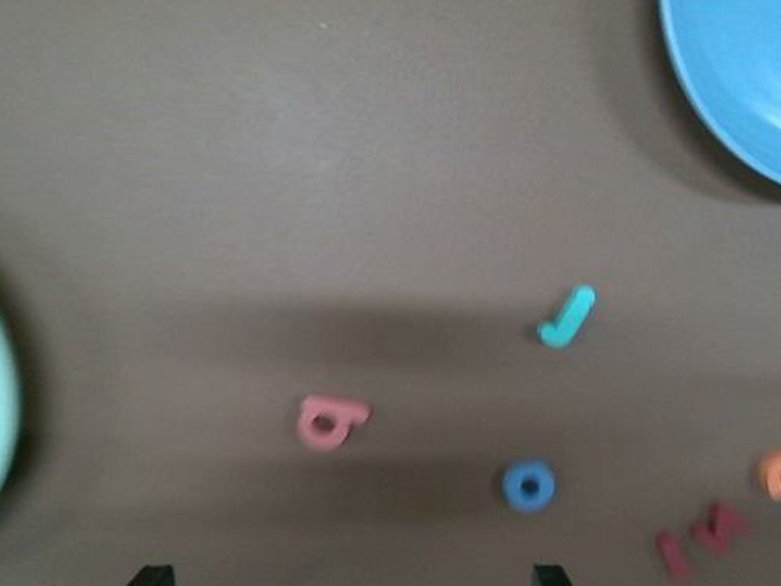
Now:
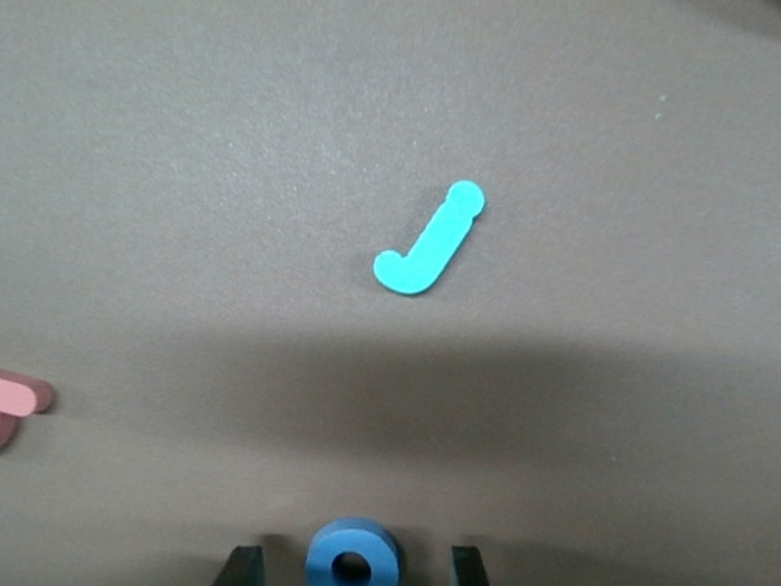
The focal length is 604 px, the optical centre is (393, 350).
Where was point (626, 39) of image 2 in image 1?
[660, 206]
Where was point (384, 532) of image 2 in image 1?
[543, 465]
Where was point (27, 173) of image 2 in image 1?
[355, 294]
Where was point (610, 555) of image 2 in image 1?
[658, 467]
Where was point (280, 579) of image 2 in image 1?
[489, 494]
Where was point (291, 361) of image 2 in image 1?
[494, 381]
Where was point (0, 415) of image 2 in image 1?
[350, 423]
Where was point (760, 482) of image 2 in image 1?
[732, 424]
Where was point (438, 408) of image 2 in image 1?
[569, 399]
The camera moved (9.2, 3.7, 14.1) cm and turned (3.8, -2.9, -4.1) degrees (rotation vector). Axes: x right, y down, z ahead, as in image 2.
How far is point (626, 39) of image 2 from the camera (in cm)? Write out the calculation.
Same point in image 1: (660, 206)
Lens distortion: small
Corrected for the turn = (660, 206) rotated by (-3.8, 2.9, 4.1) degrees = (702, 265)
Shift in y = 265 − 39 = 226 px
Pixels from centre = 265 − 350 = -85 px
Depth = (focal length × move down − pixels from centre × move ahead) ÷ shift = (604 × 3.7 − (-85) × 14.1) ÷ 226 = (2234.8 − (-1198.5)) ÷ 226 = 3433.3 ÷ 226 = 15.2 cm
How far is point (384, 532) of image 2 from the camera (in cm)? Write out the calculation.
Same point in image 1: (543, 465)
Lens distortion: small
Corrected for the turn = (543, 465) rotated by (-3.8, 2.9, 4.1) degrees = (568, 521)
Shift in x = 568 − 384 = 184 px
Pixels from centre = 568 − 393 = 175 px
Depth = (focal length × move right − pixels from centre × move ahead) ÷ shift = (604 × 9.2 − 175 × 14.1) ÷ 184 = (5556.8 − 2467.5) ÷ 184 = 3089.3 ÷ 184 = 16.8 cm
